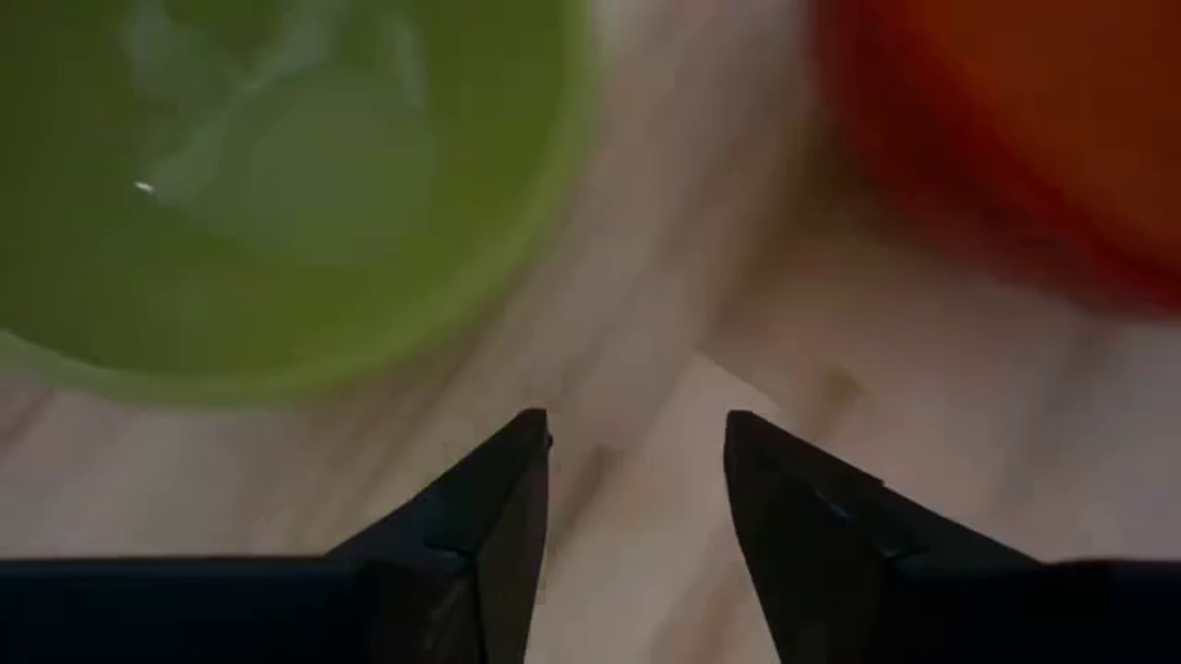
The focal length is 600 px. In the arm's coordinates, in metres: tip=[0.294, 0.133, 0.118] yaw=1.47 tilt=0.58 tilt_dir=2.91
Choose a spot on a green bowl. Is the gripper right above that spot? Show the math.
Green bowl: at (277, 185)
Spot straight below the gripper: (594, 459)
Offset right in the picture ≈ -0.121 m
Offset up in the picture ≈ 0.100 m
Picture right, in the arm's axes = (cos(yaw), sin(yaw)) = (cos(1.47), sin(1.47)) = (0.101, 0.995)
Picture up, in the arm's axes = (-sin(yaw), cos(yaw)) = (-0.995, 0.101)
Move = offset right × picture right + offset up × picture up = -0.121 × (0.101, 0.995) + 0.100 × (-0.995, 0.101) = (-0.112, -0.110) m
New position = tip + move = (0.294, 0.133) + (-0.112, -0.110) = (0.182, 0.023) m
Distance to move = √((-0.112)² + (-0.110)²) = 0.157 m
Lined up (within 0.02 m)? 0.157 ≥ 0.02, so no
